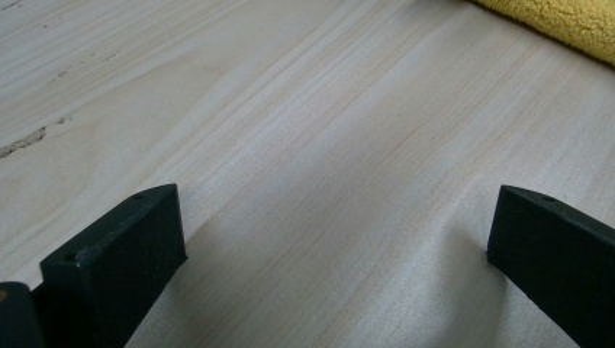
the table at pixel (305, 145) distance from viewpoint ... 0.116 m
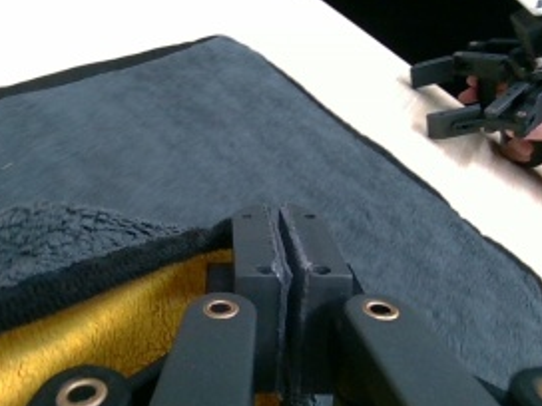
the surface at (10, 144) distance from viewpoint ... 0.173 m
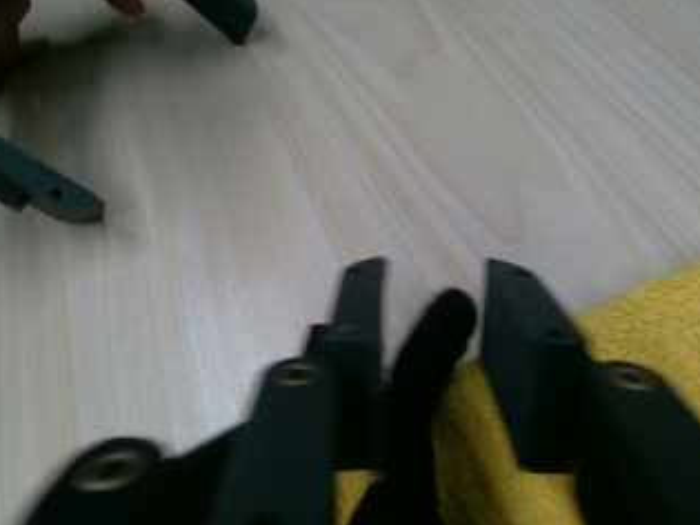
the surface at (123, 350) distance from viewpoint ... 0.145 m
